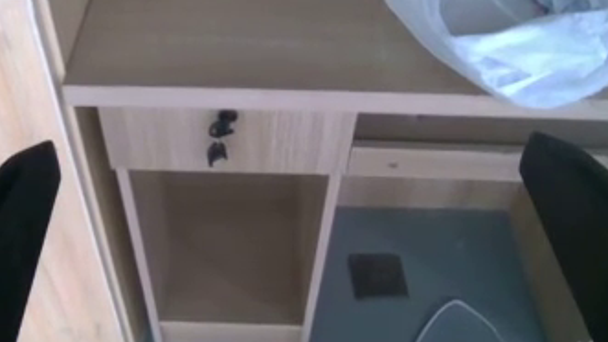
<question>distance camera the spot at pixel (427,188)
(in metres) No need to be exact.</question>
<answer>around 1.35 metres</answer>
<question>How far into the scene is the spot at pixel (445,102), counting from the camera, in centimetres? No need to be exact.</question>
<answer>around 67 centimetres</answer>
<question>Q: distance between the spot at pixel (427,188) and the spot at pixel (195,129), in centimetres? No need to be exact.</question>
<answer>around 78 centimetres</answer>
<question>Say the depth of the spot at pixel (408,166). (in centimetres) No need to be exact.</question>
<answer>around 76 centimetres</answer>
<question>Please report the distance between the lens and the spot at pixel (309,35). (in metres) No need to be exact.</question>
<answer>around 0.71 metres</answer>
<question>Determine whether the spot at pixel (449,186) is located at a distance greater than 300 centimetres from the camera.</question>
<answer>no</answer>
